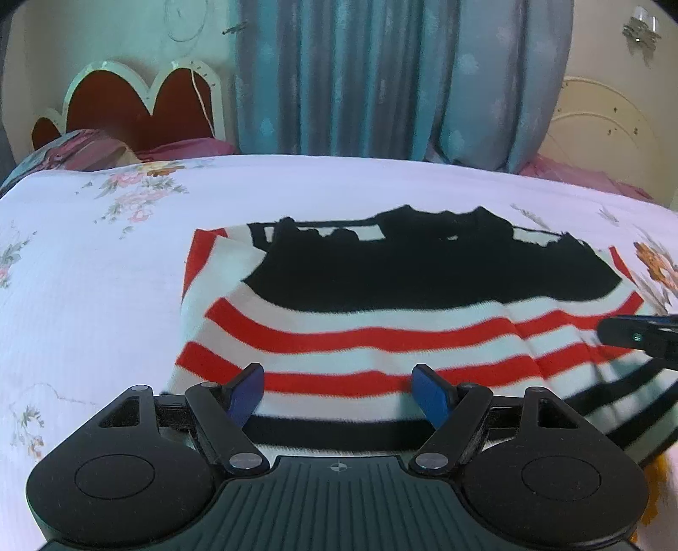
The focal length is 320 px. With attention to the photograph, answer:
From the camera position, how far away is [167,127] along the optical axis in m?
1.18

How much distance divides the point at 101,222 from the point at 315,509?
0.43m

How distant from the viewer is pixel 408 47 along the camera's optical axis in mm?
1023

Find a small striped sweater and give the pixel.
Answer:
(382, 314)

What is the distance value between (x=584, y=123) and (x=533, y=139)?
44.1 centimetres

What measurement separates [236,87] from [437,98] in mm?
855

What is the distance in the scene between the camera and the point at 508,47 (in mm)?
933

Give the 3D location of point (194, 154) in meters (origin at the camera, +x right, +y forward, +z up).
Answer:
(-0.620, 1.171, 0.594)

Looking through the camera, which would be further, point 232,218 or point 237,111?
point 237,111

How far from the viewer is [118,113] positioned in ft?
3.53

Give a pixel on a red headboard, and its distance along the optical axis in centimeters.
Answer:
(127, 106), 106.5 centimeters

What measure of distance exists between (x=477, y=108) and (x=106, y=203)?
1.39 metres

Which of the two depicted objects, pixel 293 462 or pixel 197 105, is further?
pixel 197 105

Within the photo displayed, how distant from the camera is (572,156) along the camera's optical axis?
1.28 meters

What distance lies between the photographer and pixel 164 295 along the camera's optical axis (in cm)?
25.3

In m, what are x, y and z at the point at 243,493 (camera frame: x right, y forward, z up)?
(-0.018, 0.050, -0.039)

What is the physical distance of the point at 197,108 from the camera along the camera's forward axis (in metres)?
1.15

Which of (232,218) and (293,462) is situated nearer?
(293,462)

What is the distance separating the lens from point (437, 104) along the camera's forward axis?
44.78 inches

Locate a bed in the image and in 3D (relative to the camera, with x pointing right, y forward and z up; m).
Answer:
[106, 276], at (-0.239, 0.263, 0.017)
